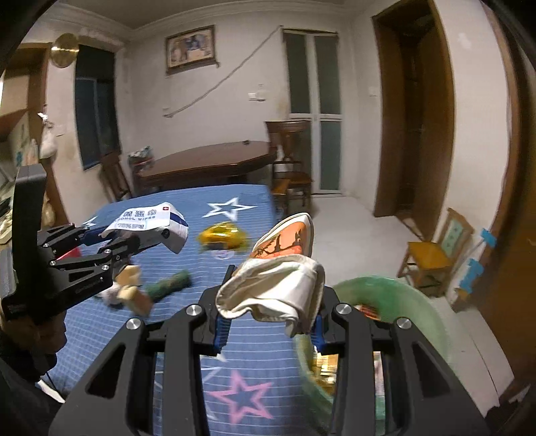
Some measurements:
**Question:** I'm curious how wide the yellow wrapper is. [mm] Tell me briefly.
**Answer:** Close to 55 mm.

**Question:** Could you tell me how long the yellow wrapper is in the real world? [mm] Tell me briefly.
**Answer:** 102 mm.

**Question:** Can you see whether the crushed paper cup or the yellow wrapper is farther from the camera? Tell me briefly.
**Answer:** The more distant is the yellow wrapper.

